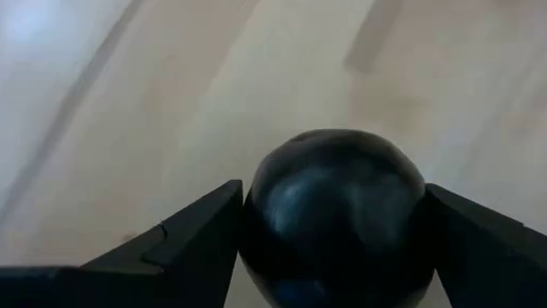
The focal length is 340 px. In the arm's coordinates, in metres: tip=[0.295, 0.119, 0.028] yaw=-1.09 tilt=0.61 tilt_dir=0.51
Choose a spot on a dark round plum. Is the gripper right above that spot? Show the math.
Dark round plum: pixel (334, 223)
Going straight down, the gripper lands at: (332, 196)
Gap right in the image ≈ -0.001 m
Gap up in the image ≈ -0.008 m
Image right, in the arm's axes = (cos(yaw), sin(yaw)) = (cos(-1.09), sin(-1.09)) = (0.462, -0.887)
Image up, in the arm's axes = (-sin(yaw), cos(yaw)) = (0.887, 0.462)
Move = gap right · image right + gap up · image up = -0.001 · (0.462, -0.887) + (-0.008) · (0.887, 0.462) = (-0.008, -0.003) m
Goal = tip + move = (0.295, 0.119) + (-0.008, -0.003) = (0.287, 0.116) m
Length of the move = √((-0.008)² + (-0.003)²) = 0.009 m
Lined up (within 0.02 m)? 0.009 < 0.02, so yes
